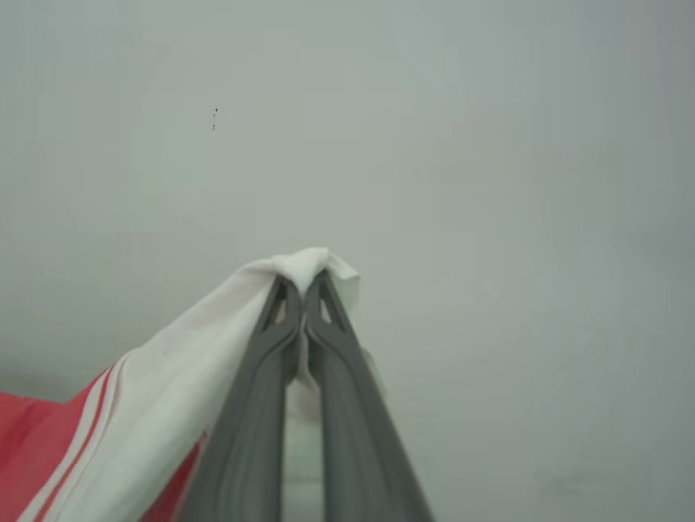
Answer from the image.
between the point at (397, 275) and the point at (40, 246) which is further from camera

the point at (40, 246)

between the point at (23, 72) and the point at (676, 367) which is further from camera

the point at (23, 72)

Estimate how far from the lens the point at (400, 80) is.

approximately 50.1 cm

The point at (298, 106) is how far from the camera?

approximately 52.8 cm

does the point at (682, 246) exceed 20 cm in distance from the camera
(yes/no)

yes

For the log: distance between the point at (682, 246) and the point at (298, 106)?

approximately 53.4 cm

